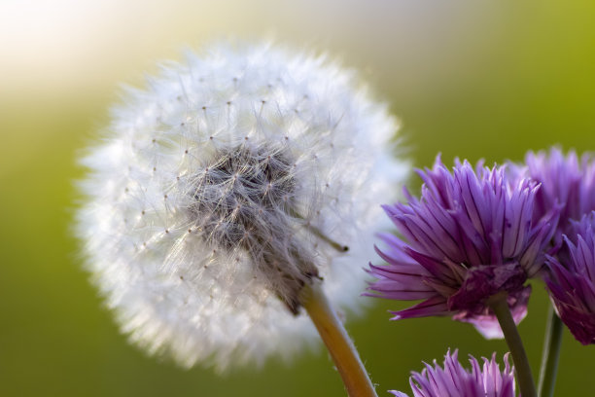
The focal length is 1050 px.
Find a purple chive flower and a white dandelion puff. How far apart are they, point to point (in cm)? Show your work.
Purple chive flower: pixel (463, 246), depth ≈ 13.3 cm
White dandelion puff: pixel (234, 202), depth ≈ 15.3 cm
Offset across the image ≈ 3.1 cm
Depth offset = 15.3 - 13.3 = 2.0 cm
Distance = sqrt(offset across the image^2 + depth offset^2) = sqrt(3.1^2 + 2.0^2) = 3.7 cm
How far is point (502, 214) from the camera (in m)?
0.133
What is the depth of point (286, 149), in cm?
15.7
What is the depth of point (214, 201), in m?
0.153
